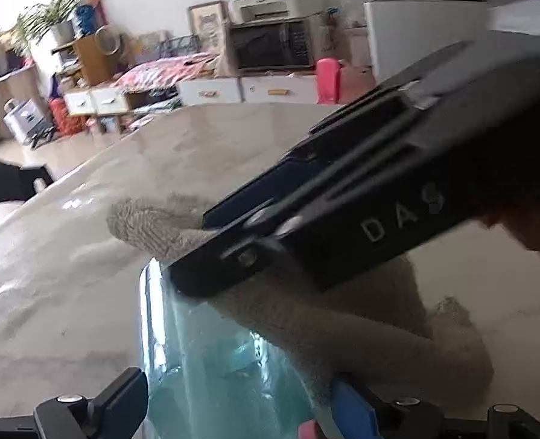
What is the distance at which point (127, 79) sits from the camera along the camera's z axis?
2.722 meters

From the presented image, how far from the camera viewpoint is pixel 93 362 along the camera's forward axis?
0.289 m

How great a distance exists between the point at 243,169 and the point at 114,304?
23.3 cm

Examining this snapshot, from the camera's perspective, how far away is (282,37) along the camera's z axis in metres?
2.065

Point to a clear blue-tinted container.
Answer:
(218, 388)

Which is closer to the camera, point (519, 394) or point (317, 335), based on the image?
point (317, 335)

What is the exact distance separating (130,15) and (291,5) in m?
1.356

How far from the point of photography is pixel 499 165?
0.314 ft

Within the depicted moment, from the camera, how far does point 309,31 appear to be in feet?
6.568

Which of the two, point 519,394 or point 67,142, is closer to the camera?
point 519,394

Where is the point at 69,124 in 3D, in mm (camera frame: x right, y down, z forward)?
(-1615, -815, 3386)

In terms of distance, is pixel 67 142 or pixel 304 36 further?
pixel 67 142

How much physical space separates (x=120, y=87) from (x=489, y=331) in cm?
288.2

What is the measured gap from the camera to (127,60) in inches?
117.42

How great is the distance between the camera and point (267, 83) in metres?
2.118

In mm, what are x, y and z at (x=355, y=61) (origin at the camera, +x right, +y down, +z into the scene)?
(418, -769, 2073)

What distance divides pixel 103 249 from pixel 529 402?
0.385m

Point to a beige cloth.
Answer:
(357, 339)

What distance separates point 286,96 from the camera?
2.089 m
